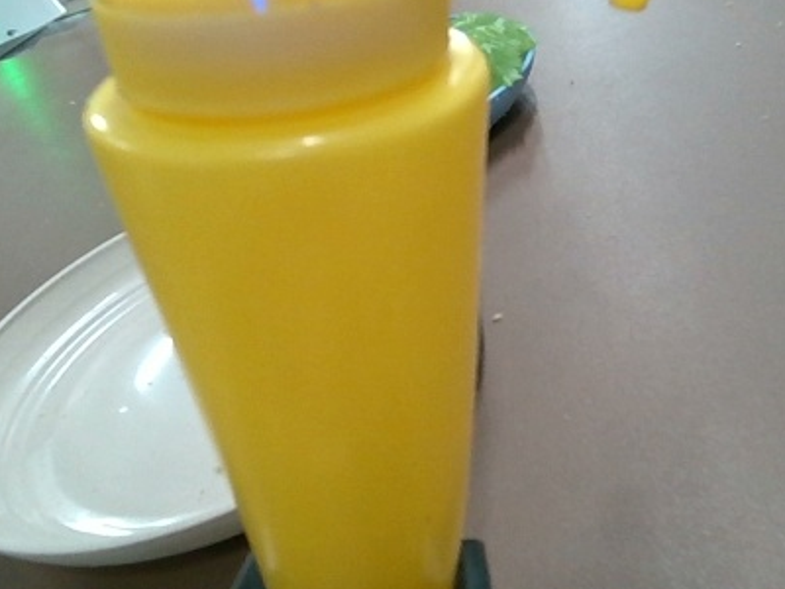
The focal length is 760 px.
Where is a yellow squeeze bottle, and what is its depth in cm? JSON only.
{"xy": [311, 344], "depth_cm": 7.9}
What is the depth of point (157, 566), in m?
0.215
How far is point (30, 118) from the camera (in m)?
0.663
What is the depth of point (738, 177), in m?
0.292
